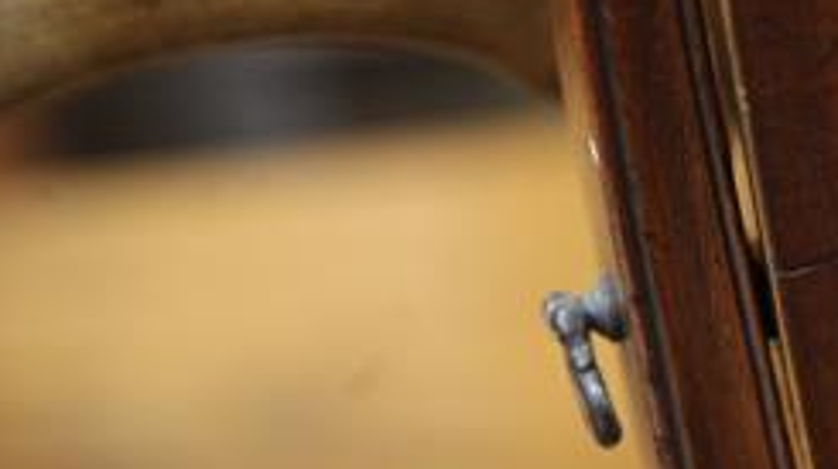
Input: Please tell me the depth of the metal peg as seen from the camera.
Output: 36.5 cm
